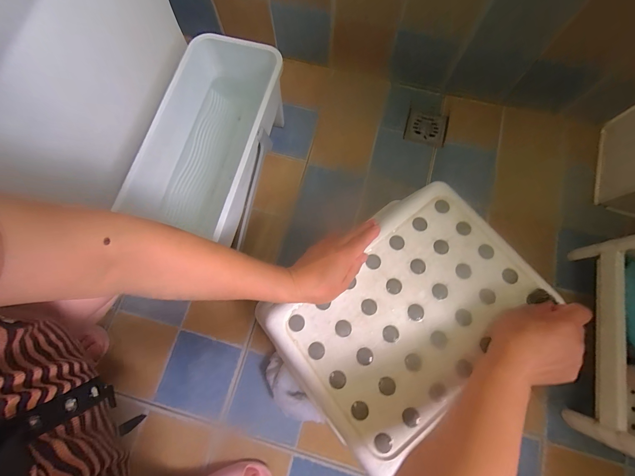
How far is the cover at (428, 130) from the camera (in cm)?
68.6
